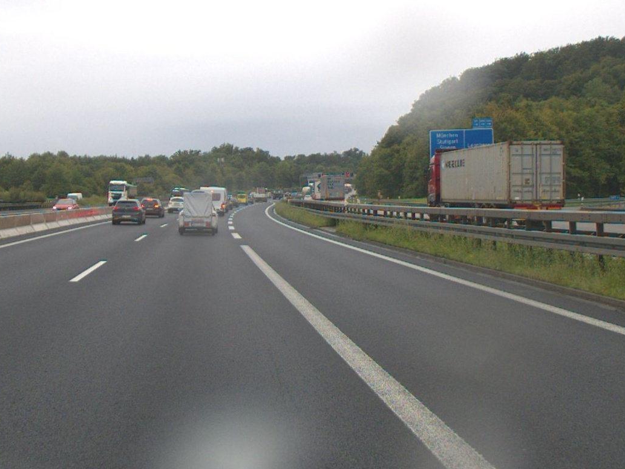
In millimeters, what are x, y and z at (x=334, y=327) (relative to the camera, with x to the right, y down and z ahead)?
(262, 1081, 12117)

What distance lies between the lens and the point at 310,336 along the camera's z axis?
36.5 feet

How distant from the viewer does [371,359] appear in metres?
9.69

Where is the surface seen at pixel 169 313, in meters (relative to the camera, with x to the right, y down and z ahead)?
(-1.95, 1.03, 13.22)

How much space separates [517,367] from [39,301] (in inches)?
316

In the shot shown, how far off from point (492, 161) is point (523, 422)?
128 feet

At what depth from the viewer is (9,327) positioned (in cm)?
1152

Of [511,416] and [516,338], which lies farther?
[516,338]

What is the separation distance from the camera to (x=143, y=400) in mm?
7471

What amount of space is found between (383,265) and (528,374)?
14.9m

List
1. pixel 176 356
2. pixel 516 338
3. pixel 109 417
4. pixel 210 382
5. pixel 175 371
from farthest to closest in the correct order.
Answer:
pixel 516 338 > pixel 176 356 > pixel 175 371 > pixel 210 382 > pixel 109 417

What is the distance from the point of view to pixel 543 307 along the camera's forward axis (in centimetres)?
1479

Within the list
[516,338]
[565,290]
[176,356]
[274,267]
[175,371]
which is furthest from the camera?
[274,267]

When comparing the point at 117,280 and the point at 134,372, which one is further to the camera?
the point at 117,280

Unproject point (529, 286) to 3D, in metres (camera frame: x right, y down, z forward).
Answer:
(3.97, 0.90, 18.44)

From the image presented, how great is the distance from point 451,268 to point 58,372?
608 inches

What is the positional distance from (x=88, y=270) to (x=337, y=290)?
20.4 feet

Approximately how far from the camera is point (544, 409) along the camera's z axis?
24.6ft

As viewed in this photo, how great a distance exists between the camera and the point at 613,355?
9942mm

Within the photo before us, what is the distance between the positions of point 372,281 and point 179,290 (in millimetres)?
4299

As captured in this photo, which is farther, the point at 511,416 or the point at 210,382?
the point at 210,382

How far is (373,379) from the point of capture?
8612 millimetres

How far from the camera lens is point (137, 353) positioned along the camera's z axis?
982 cm
